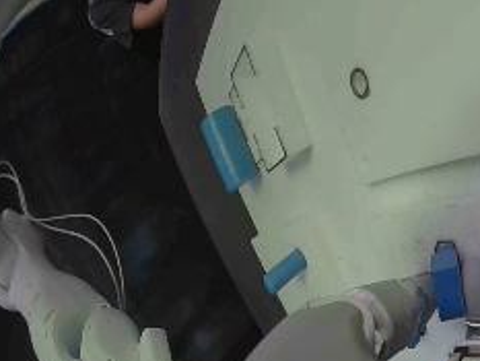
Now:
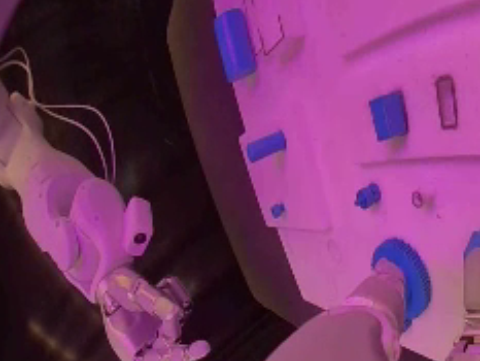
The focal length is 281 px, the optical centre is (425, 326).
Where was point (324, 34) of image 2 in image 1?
[337, 147]
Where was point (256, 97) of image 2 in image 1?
[264, 202]
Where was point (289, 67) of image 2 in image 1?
[298, 178]
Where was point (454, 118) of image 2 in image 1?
out of view
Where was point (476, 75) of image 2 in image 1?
out of view
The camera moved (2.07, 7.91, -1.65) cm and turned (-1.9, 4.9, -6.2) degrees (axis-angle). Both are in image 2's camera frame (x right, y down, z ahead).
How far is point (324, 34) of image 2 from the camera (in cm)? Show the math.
Same point in image 1: (337, 147)
Lens distortion: too large to triangulate
Depth: about 15.7 cm
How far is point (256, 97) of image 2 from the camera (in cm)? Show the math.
Same point in image 1: (264, 202)
Lens distortion: too large to triangulate
Depth: about 23.5 cm
